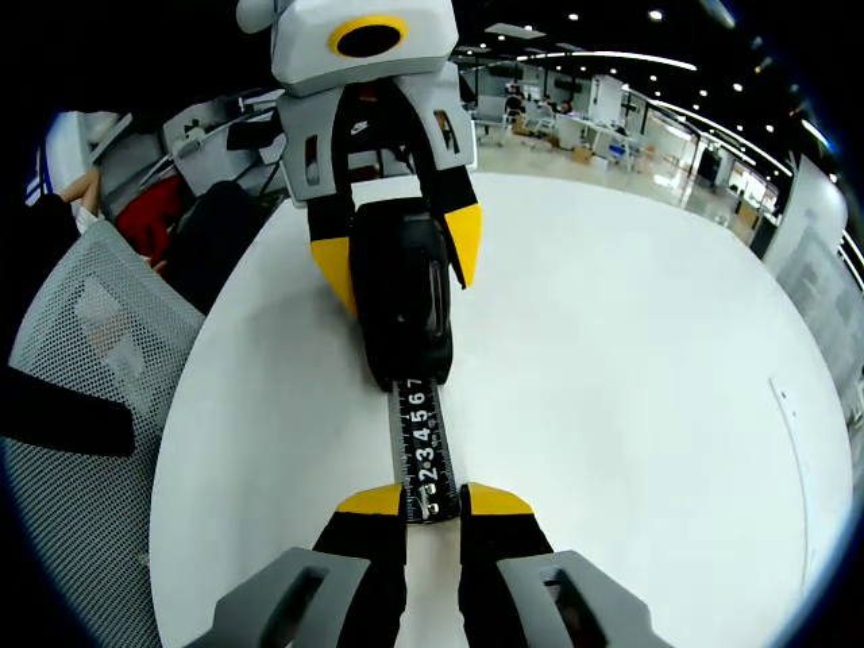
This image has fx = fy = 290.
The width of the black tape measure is 0.9 in.
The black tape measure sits 5.6 in from the camera.
